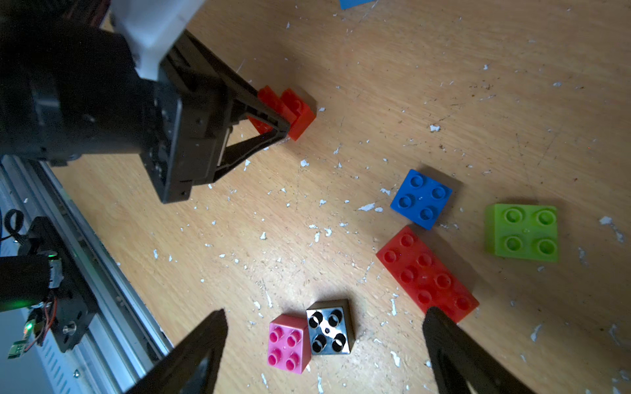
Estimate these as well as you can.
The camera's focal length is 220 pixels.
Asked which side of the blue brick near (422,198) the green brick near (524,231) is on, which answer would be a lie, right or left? left
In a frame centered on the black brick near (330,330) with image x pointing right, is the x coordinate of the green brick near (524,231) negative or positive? positive
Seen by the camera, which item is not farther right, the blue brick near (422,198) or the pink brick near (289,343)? the pink brick
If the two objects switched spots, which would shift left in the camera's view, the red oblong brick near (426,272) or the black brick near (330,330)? the red oblong brick
